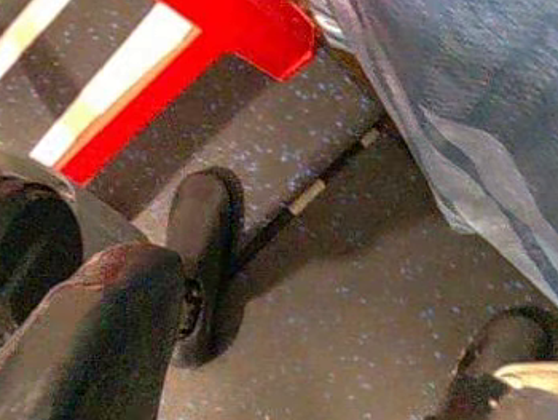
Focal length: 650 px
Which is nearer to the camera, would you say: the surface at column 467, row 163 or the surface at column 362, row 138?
the surface at column 467, row 163
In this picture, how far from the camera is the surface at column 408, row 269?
roughly 24.3 inches
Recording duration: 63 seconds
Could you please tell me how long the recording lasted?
The recording lasted 63 seconds.
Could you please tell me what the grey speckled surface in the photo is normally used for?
It is normally used for standing and walking on.
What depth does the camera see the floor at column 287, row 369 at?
roughly 25.7 inches
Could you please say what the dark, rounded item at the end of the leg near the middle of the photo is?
It is a dark shoe.
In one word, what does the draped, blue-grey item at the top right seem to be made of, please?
Fabric
